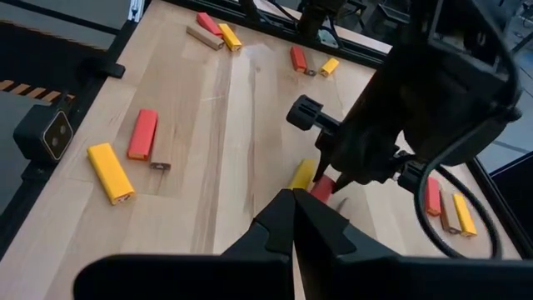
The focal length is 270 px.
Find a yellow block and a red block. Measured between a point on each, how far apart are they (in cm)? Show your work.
Yellow block: at (115, 182), depth: about 29.3 cm
Red block: at (141, 141), depth: about 33.6 cm
Offset in the image plane: about 4.8 cm
Depth offset = 33.6 - 29.3 = 4.3 cm
Total distance = sqrt(offset in the image plane^2 + depth offset^2) = sqrt(4.8^2 + 4.3^2) = 6.4 cm
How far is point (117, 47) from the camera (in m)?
0.44
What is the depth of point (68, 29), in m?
1.60
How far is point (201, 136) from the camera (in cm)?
38.9
